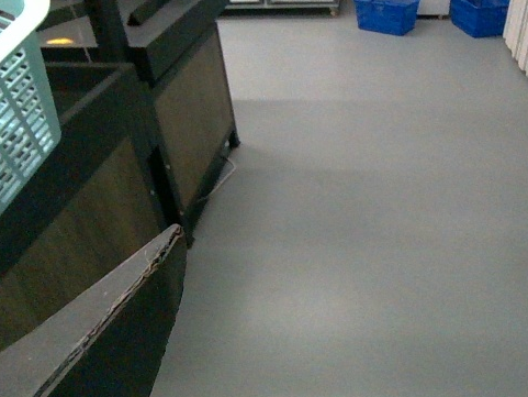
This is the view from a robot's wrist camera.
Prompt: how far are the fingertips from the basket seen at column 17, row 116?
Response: 390mm

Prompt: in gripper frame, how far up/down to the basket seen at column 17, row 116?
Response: 94mm down

